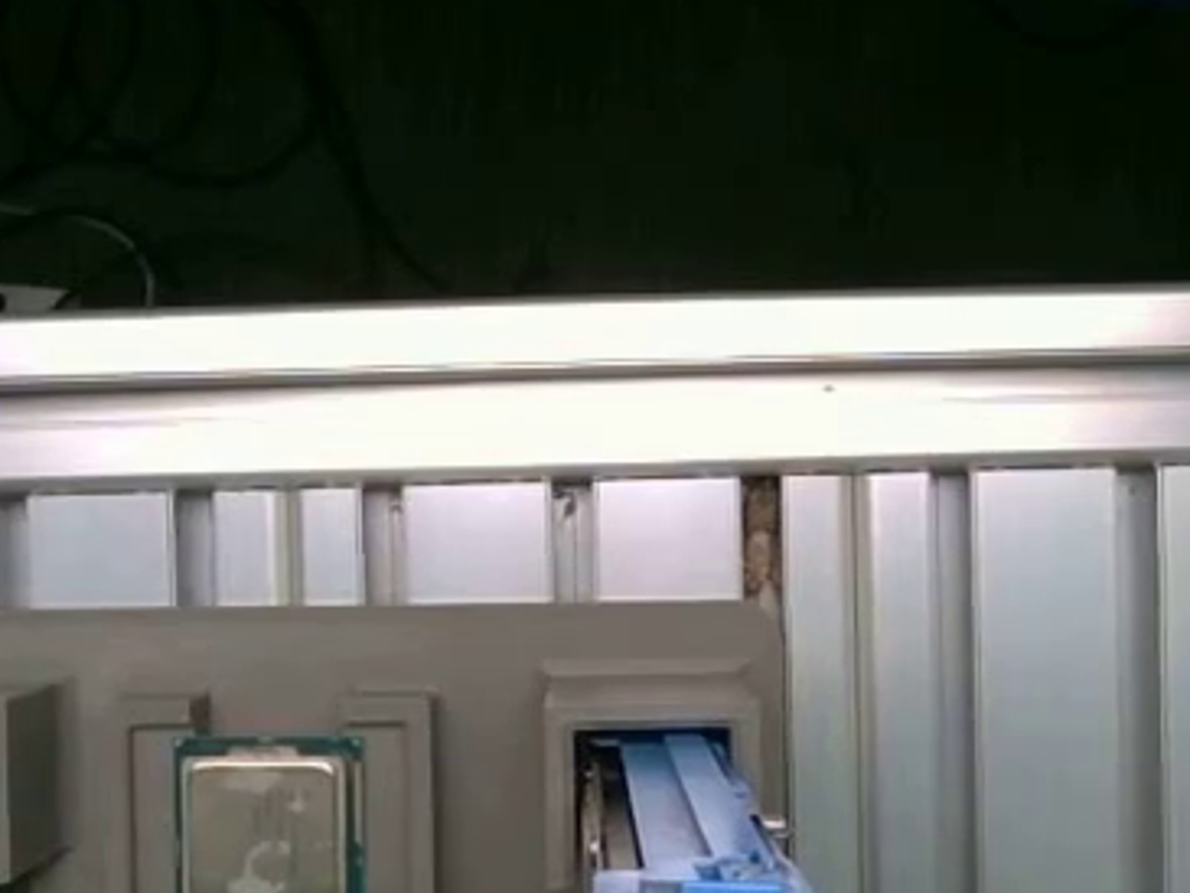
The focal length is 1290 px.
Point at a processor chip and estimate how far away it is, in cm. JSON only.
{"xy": [272, 845], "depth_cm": 25.2}
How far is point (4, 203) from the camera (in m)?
1.098
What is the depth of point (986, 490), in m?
0.273
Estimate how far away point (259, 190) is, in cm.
109.3
